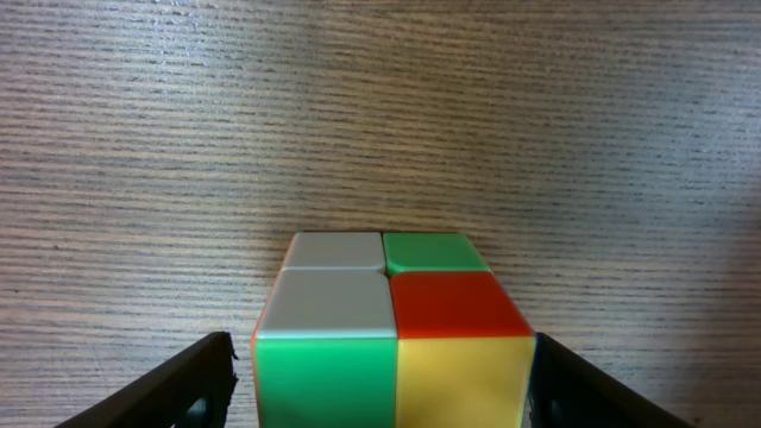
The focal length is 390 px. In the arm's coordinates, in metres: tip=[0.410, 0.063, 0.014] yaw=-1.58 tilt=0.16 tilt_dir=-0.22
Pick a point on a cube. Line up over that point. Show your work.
Cube: pixel (419, 251)
Spot straight below the gripper: (375, 299)
Offset right in the image: about 0.011 m
Offset up in the image: about 0.022 m
Image right, in the arm's axes = (cos(yaw), sin(yaw)) = (cos(-1.58), sin(-1.58)) = (-0.009, -1.000)
Image up, in the arm's axes = (-sin(yaw), cos(yaw)) = (1.000, -0.009)
Move = offset right * image right + offset up * image up = 0.011 * (-0.009, -1.000) + 0.022 * (1.000, -0.009) = (0.022, -0.011) m
New position = tip + move = (0.410, 0.063) + (0.022, -0.011) = (0.432, 0.052) m
Length of the move = sqrt(0.022^2 + (-0.011)^2) = 0.025 m
Lined up before the move (within 0.02 m)? 0.025 >= 0.02, so no
